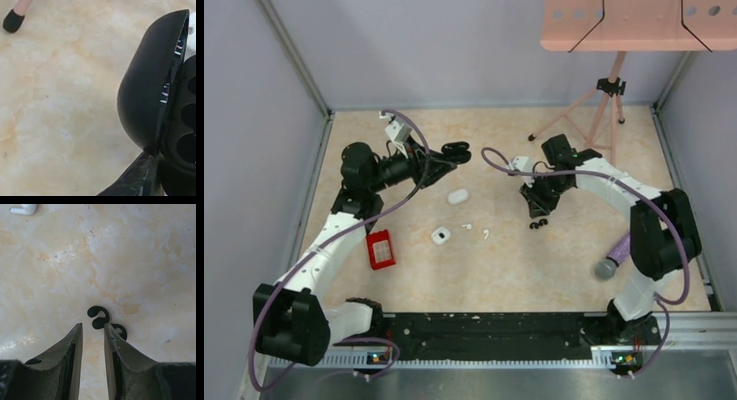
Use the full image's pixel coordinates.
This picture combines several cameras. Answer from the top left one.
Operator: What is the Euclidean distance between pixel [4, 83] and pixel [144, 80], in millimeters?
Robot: 414 mm
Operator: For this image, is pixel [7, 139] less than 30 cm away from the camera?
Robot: no
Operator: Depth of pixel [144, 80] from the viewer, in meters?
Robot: 0.121 m
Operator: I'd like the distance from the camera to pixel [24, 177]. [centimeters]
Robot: 44.9 cm
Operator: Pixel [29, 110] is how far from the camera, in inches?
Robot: 19.8 in
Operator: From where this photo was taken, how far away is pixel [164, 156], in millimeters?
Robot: 117 mm
